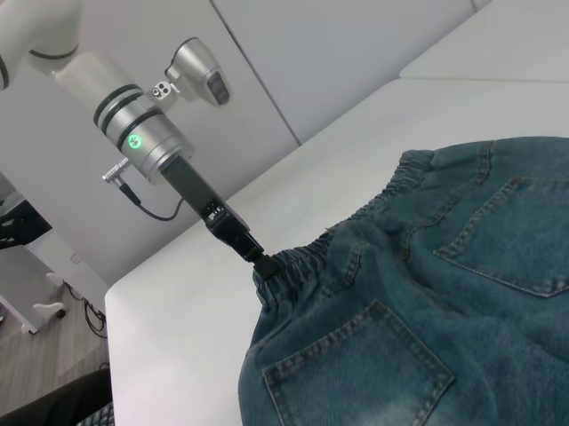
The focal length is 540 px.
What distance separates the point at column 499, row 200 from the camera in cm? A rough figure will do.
Roughly 47cm
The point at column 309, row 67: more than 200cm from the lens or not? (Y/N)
N
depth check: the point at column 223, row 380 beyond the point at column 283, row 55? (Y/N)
N
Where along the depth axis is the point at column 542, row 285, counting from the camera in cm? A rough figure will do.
Roughly 37cm
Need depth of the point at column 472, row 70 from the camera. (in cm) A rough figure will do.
Roughly 77cm
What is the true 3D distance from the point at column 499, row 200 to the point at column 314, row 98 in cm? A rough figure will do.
Roughly 51cm
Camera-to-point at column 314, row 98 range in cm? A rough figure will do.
Roughly 92cm
